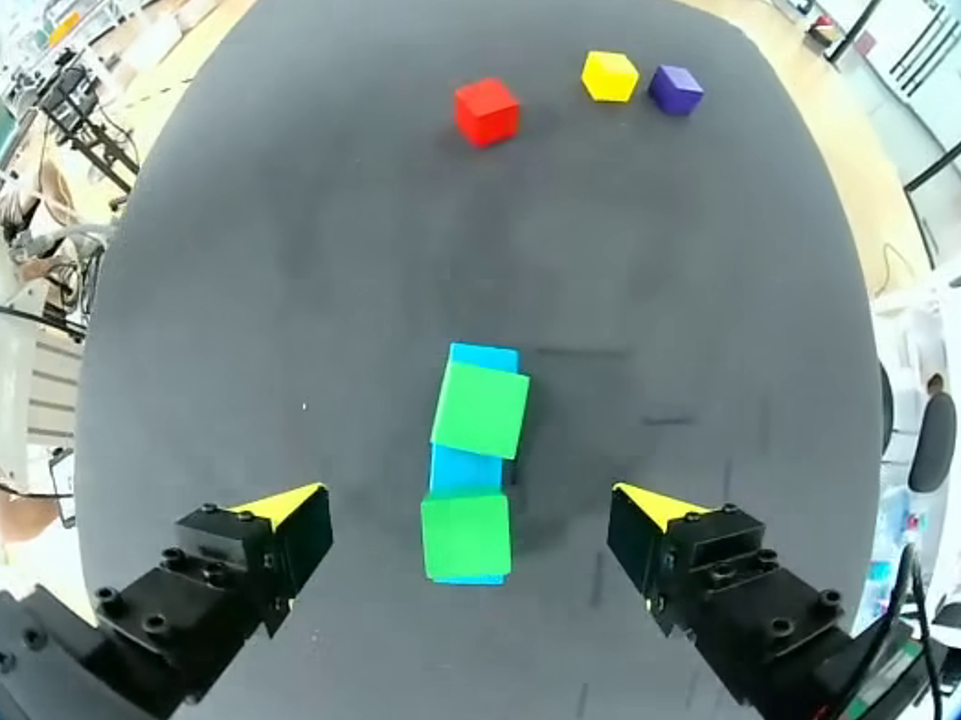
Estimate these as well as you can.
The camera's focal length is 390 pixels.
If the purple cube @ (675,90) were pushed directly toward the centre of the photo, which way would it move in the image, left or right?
left
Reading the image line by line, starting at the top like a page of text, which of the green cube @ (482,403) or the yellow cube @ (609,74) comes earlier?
the yellow cube
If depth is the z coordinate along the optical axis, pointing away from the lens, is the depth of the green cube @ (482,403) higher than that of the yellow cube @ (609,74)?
no
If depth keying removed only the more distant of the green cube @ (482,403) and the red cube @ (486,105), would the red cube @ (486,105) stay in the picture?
no
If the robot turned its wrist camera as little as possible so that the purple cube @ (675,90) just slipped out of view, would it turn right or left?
left
